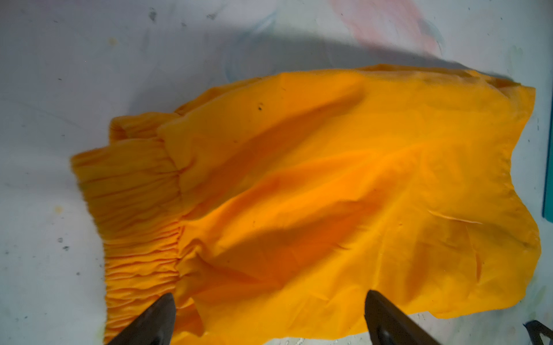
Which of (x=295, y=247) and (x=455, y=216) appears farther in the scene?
(x=455, y=216)

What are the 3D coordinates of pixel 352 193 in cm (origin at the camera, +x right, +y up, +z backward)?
(8.0, -0.8, -18.7)

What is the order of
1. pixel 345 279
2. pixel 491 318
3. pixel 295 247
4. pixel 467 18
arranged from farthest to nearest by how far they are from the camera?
pixel 491 318, pixel 467 18, pixel 345 279, pixel 295 247

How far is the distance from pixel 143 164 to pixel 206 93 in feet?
0.220

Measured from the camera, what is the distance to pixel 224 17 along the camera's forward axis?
154 millimetres

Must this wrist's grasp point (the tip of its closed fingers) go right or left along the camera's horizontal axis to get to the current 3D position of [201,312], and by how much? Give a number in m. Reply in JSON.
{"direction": "left", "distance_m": 0.050}

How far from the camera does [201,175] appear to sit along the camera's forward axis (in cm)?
14.1

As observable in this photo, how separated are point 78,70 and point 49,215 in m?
0.094

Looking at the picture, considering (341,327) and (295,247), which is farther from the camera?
(341,327)

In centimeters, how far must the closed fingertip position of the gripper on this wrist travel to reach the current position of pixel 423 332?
6.0

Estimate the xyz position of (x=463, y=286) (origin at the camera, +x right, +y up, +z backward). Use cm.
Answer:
(25.1, -12.1, -24.9)

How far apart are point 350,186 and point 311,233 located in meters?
0.056

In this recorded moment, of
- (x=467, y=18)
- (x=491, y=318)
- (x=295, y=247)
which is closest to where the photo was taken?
(x=295, y=247)

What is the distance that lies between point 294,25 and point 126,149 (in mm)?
169

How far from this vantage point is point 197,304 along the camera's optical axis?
0.145m

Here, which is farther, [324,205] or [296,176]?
[324,205]

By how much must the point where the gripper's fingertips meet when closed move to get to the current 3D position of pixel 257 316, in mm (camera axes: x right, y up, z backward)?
(-9, -46, -60)

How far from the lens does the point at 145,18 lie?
0.137 metres

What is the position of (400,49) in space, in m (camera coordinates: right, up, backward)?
(0.149, 0.146, -0.221)

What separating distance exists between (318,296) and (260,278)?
63 mm

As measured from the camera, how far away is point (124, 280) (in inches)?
5.12

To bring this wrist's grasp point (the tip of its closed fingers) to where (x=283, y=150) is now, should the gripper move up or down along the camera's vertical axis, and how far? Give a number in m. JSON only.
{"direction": "up", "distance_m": 0.076}

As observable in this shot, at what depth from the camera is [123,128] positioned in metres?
0.132

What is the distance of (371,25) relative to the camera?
20.4 centimetres

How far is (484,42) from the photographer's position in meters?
0.273

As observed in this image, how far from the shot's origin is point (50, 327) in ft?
0.455

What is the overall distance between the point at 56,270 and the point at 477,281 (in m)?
0.445
